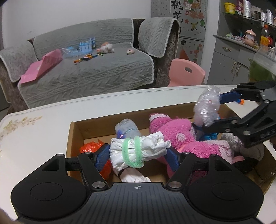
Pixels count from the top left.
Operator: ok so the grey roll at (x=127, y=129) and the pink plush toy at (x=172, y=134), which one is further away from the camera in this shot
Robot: The grey roll
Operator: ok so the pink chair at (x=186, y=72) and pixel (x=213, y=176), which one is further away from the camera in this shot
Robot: The pink chair at (x=186, y=72)
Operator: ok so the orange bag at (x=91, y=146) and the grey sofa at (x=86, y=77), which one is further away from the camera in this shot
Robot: The grey sofa
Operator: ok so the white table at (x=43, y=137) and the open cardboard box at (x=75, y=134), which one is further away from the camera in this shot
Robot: The white table
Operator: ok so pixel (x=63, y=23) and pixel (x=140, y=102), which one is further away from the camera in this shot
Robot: Pixel (x=63, y=23)
